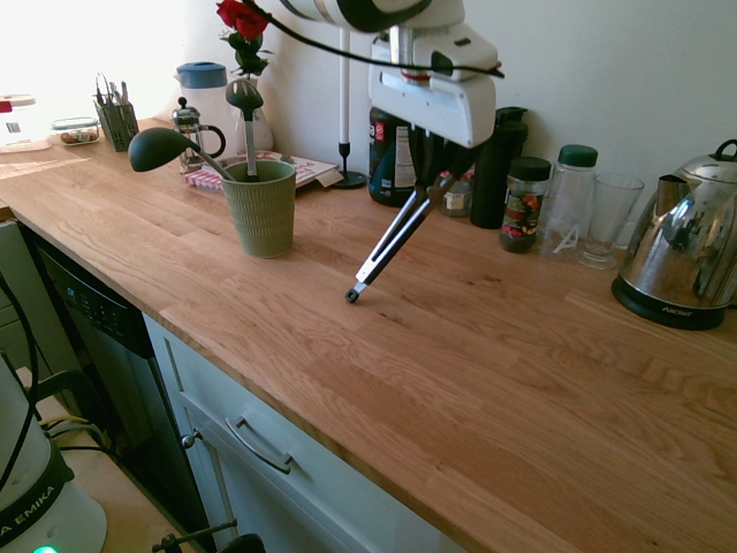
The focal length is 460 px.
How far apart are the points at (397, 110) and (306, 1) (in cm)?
18.2
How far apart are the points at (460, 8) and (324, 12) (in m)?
0.150
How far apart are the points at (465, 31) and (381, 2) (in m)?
0.137
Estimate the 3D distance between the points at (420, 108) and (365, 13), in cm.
16.6
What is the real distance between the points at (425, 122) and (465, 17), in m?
0.123
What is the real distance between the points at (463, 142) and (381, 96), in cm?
15.7
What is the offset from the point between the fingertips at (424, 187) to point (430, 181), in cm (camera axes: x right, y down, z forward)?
0.6, -0.5, -1.6
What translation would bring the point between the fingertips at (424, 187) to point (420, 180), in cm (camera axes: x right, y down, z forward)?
-0.7, -0.6, -1.8
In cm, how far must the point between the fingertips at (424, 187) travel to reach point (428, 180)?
2.1
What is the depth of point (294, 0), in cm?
50.5
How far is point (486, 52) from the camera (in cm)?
50.7
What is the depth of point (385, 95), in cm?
62.6
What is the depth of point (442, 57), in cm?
49.6
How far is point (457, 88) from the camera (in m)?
0.506
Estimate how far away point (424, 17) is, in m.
0.489
